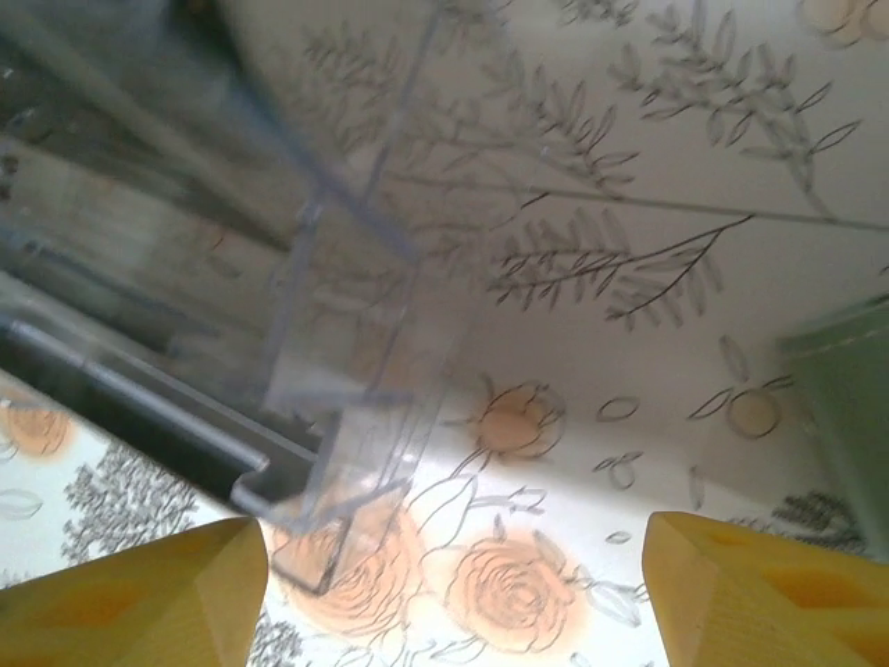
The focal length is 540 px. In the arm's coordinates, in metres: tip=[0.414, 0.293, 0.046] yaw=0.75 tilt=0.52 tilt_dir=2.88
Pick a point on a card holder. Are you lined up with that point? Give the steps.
Card holder: pixel (850, 403)
Where the gripper would land: (492, 491)
Error right in the picture ~ 0.063 m
Error up in the picture ~ 0.023 m
Picture right, in the arm's axes = (cos(yaw), sin(yaw)) = (cos(0.75), sin(0.75)) = (0.732, 0.682)
Picture up, in the arm's axes = (-sin(yaw), cos(yaw)) = (-0.682, 0.732)
Move = error right * picture right + error up * picture up = 0.063 * (0.732, 0.682) + 0.023 * (-0.682, 0.732) = (0.030, 0.060) m
New position = tip + move = (0.414, 0.293) + (0.030, 0.060) = (0.444, 0.353) m
Distance to move = sqrt(0.030**2 + 0.060**2) = 0.067 m
Lined up (within 0.02 m)? 0.067 >= 0.02, so no
